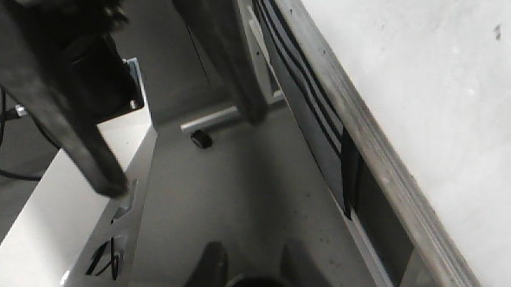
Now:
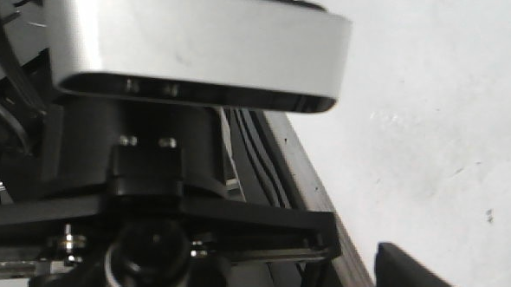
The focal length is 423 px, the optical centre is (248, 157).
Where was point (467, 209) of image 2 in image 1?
[473, 32]
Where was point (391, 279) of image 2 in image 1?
on the gripper
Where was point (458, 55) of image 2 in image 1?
out of view
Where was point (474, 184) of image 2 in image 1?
[480, 2]
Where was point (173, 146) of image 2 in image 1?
moved
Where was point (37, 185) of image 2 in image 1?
moved
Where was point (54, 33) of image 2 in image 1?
moved
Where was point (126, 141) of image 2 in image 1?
moved
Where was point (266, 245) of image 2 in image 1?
moved
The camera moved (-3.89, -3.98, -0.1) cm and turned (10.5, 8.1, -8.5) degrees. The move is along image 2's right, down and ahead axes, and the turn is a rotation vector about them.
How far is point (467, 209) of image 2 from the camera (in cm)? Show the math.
Same point in image 1: (473, 32)
Lens distortion: small
With the camera's turn undone = (473, 32) rotated by (-10.5, -8.1, 8.5) degrees = (405, 145)
Shift in y = 145 - 209 = -64 px
Pixels from centre = 145 - 157 = -12 px
Depth = (focal length * move down - pixels from centre * move ahead) / shift = (423 * (-3.98) - (-12) * (-0.1)) / (-64) = (-1683.54 - 1.2) / (-64) = -1684.74 / (-64) = 26.3 cm
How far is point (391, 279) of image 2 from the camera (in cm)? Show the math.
Same point in image 1: it moves with the camera, so can't triangulate
Depth ~ 10.2 cm
